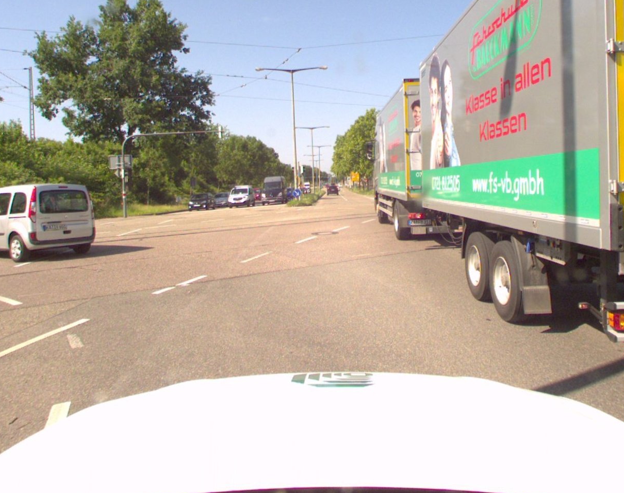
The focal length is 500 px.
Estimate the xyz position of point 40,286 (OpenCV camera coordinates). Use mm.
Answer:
(-4652, 653, 8911)

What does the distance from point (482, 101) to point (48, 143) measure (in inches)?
2173

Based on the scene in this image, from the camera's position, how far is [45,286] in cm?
891

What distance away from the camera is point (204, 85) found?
5069 centimetres

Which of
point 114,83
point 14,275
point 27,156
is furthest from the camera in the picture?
point 114,83

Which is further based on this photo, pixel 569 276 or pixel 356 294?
pixel 356 294

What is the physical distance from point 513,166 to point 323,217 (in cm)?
1706

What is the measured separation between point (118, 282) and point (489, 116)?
6.69 m

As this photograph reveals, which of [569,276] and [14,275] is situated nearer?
[569,276]

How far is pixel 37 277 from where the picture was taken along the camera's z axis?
9.89 metres

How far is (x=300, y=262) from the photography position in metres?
10.1

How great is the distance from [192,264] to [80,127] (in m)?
46.8

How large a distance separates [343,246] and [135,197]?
1660 inches

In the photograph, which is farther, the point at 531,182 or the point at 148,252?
the point at 148,252

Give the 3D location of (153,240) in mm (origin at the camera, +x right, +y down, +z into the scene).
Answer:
(-4896, -237, 15863)

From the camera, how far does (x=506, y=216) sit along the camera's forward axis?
492cm

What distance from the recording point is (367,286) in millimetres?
7556

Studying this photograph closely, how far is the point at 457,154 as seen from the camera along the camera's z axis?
652cm

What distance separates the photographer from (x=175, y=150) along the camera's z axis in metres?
46.0

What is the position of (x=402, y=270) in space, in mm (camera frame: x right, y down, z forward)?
(1556, 379, 8601)

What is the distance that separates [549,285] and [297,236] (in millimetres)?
10372

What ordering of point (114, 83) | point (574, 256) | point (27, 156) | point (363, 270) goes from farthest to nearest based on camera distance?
point (114, 83), point (27, 156), point (363, 270), point (574, 256)

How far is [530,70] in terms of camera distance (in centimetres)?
409
